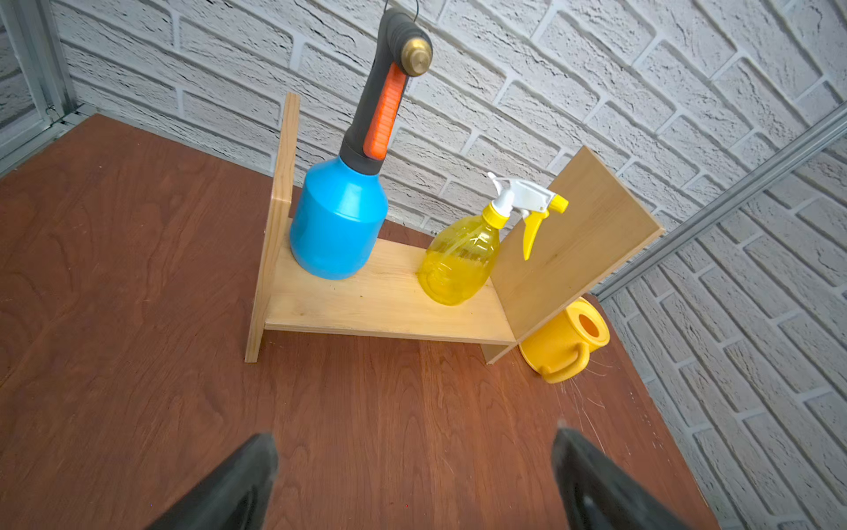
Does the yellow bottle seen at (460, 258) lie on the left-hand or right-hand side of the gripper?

Right.

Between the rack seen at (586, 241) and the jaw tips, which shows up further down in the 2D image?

The jaw tips.

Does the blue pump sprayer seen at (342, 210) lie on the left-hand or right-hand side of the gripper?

Left.

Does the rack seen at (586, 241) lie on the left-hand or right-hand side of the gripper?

Right.

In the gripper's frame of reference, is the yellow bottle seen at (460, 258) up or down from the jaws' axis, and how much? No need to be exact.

Down 6 centimetres.

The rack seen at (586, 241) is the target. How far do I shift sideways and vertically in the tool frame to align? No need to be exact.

Right 21 centimetres and down 5 centimetres.

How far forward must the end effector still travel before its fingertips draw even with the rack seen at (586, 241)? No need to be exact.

28 centimetres.

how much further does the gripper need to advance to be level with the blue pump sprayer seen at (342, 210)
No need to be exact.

22 centimetres.

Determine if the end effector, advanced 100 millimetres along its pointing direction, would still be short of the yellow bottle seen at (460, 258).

Yes.

